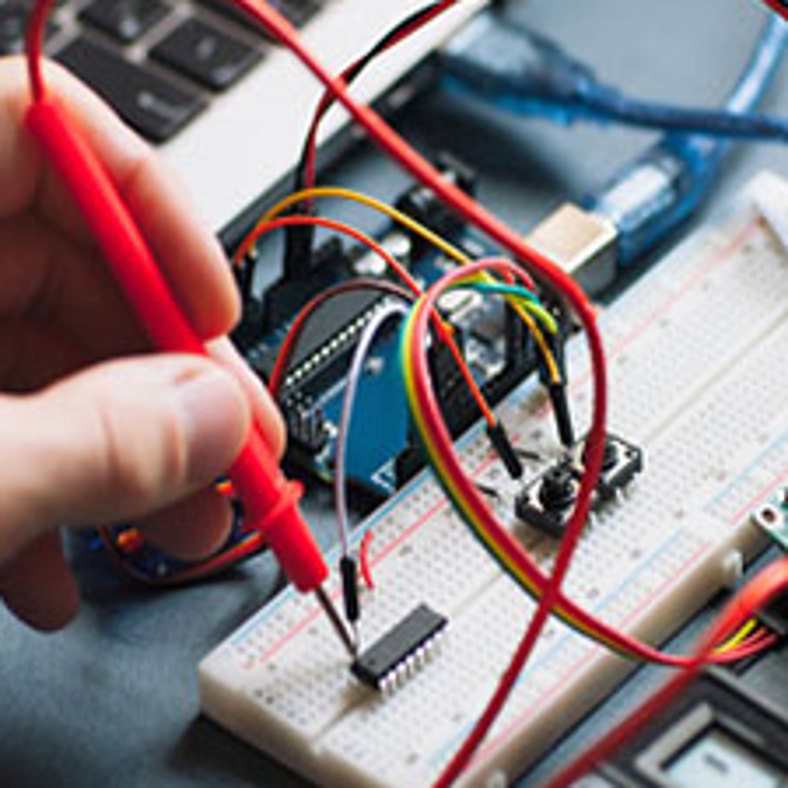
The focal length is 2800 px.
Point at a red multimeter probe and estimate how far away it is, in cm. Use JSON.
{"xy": [173, 334], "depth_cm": 47.2}
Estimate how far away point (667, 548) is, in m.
0.50
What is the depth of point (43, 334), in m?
0.52
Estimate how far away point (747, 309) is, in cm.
54.6
